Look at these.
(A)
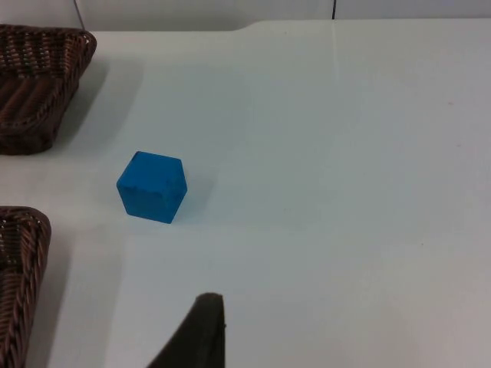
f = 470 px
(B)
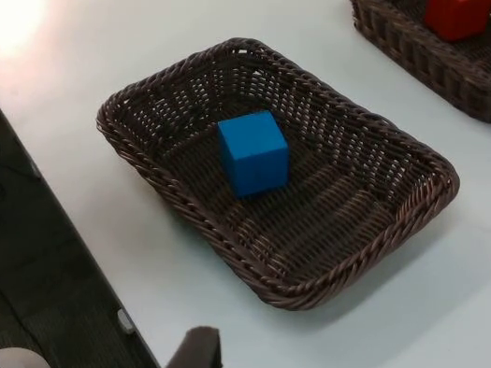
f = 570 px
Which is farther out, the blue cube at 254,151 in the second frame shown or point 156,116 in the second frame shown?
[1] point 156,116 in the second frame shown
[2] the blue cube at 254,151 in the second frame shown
1
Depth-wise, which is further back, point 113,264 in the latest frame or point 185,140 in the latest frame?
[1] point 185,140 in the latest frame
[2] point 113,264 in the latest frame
1
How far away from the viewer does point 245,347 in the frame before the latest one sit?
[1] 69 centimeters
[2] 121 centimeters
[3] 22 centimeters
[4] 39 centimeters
4
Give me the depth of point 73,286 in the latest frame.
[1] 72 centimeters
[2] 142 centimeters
2
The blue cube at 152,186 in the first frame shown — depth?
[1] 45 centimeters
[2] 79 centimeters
1
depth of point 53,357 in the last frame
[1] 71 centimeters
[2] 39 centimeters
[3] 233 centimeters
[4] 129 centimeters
4
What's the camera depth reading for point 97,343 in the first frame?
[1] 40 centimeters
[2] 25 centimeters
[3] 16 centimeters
1
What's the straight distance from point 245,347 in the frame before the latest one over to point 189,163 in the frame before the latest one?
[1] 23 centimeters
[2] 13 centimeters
1
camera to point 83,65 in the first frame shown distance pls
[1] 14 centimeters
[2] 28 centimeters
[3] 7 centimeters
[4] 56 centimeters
4
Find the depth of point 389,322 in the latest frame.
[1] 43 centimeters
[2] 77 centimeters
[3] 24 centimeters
1
